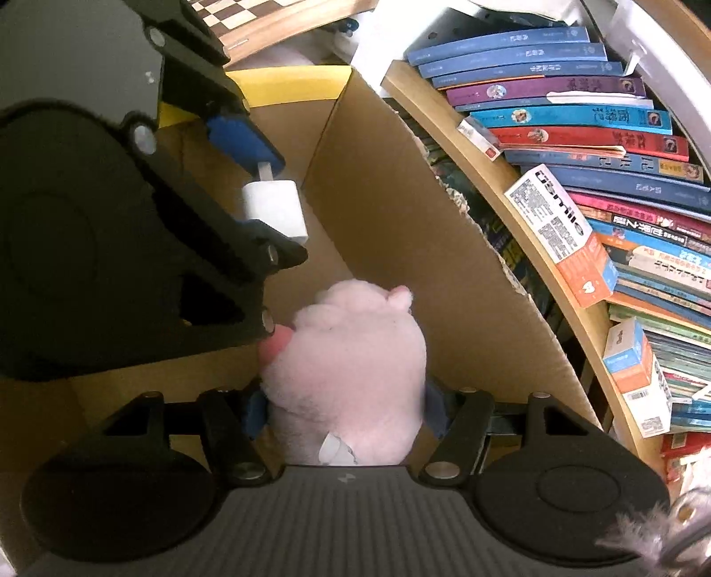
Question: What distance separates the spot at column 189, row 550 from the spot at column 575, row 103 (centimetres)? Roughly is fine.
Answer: ~39 cm

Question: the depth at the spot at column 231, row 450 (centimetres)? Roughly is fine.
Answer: ~6 cm

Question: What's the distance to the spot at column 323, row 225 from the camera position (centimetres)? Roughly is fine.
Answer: ~24 cm

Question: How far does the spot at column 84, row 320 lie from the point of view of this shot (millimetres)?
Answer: ~38 mm

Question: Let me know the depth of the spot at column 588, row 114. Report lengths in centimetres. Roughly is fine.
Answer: ~22 cm

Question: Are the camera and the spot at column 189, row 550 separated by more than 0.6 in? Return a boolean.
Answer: true

